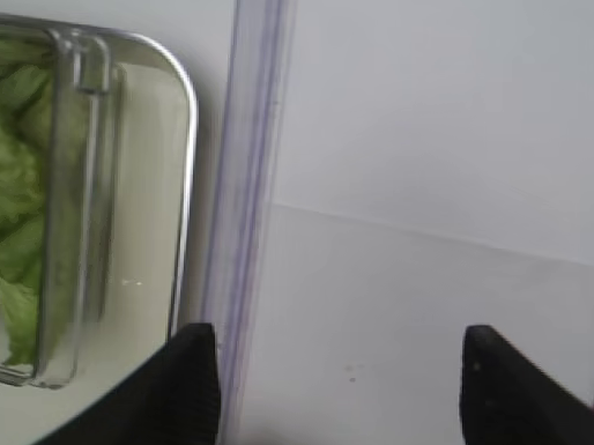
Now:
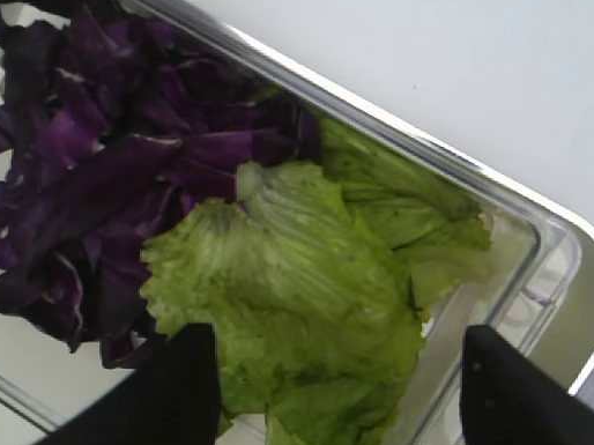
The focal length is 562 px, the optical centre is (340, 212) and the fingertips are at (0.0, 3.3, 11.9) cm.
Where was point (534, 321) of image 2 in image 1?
[95, 118]
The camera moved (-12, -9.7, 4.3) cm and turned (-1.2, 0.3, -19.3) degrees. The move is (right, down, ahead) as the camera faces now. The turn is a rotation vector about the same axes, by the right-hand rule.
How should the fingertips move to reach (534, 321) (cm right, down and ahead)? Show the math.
In image 1: (95, 118)
Lens distortion: small
Without the rotation = (95, 118) rotated by (1.2, -0.3, 19.3) degrees = (137, 29)
Shift in x = 137 - 534 = -397 px
Pixels from centre = 137 - 340 = -203 px
Depth = (focal length × move right - pixels from centre × move ahead) / shift = (562 × (-12) - (-203) × 4.3) / (-397) = (-6744 - (-872.9)) / (-397) = -5871.1 / (-397) = 14.8 cm
Right of the camera = (x - centre x) × depth / focal length = (534 - 340) × 14.8 / 562 = 5.1 cm
Down from the camera = (y - centre y) × depth / focal length = (321 - 212) × 14.8 / 562 = 2.9 cm
Offset = (right, down, depth) - fingertips = (5.1, 2.9, 14.8) - (0.0, 3.3, 11.9) = (5.1, -0.4, 2.9) cm
If I closed now, would that point be between the fingertips? no
